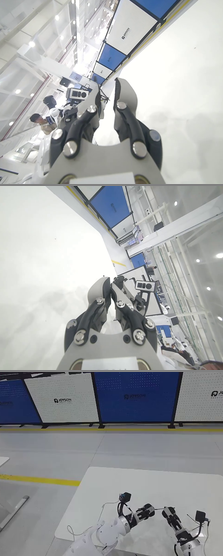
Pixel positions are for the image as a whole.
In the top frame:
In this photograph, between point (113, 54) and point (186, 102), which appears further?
point (113, 54)

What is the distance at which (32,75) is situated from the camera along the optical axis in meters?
3.824

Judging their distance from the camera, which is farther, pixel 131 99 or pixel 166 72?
pixel 166 72

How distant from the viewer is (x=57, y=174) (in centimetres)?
5.5

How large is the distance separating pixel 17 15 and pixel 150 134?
4.403 meters

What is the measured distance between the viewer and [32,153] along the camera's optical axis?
4.037 metres

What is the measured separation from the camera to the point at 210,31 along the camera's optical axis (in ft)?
0.604

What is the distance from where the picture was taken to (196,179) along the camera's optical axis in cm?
12.3

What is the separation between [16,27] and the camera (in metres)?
2.516

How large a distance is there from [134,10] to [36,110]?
596.1cm

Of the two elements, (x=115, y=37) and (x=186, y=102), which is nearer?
(x=186, y=102)

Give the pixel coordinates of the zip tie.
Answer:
[104, 95]

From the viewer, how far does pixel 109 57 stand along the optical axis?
315.4 centimetres

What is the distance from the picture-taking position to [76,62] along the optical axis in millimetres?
5453

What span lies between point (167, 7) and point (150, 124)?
2.111 metres

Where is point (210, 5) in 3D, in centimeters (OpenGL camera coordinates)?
(26.3, 22.9, -20.9)

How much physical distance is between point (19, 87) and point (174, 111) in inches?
200.24

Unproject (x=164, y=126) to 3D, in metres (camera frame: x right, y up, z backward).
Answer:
(0.117, -0.075, -0.199)
